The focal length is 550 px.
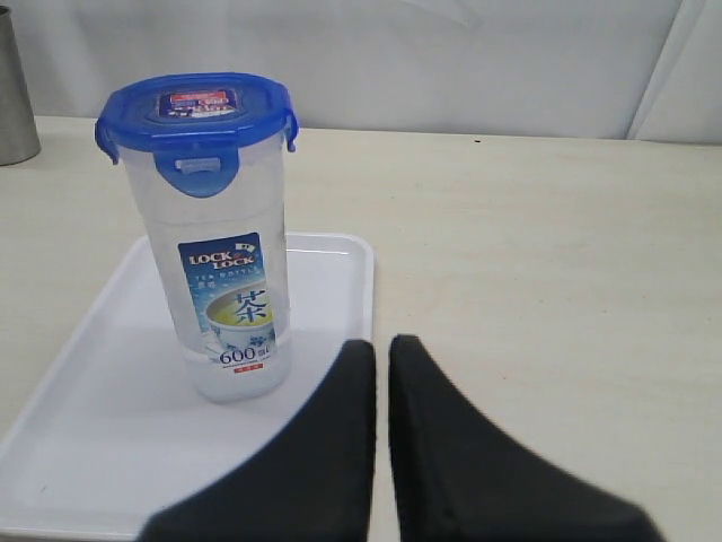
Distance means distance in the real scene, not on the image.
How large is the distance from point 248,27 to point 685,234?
0.50m

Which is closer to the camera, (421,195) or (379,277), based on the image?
(379,277)

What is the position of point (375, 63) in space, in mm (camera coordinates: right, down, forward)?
(17, -214, 645)

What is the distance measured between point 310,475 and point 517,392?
1.010ft

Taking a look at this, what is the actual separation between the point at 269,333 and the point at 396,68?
1.414ft

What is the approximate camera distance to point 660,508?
28.8cm

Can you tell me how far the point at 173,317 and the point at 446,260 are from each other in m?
0.24

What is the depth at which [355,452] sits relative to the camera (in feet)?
0.23

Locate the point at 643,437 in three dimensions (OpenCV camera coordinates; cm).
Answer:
(16.3, 10.8, 32.3)

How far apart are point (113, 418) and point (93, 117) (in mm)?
502

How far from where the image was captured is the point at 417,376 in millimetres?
95

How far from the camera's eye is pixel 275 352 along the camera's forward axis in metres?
0.33

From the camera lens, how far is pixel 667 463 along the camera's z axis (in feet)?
1.01

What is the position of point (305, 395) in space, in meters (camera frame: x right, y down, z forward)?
(-0.034, 0.090, 0.344)

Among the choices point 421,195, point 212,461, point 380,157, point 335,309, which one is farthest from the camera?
point 380,157

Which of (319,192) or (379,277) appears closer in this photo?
(379,277)

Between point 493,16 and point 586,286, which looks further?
point 493,16

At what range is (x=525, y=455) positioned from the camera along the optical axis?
0.233ft

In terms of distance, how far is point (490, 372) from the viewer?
362 millimetres

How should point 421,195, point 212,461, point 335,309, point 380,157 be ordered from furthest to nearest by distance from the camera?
point 380,157 > point 421,195 > point 335,309 > point 212,461

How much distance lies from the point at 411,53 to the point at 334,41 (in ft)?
0.29

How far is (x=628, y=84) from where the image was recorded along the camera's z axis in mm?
630

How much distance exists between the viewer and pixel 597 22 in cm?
59.4
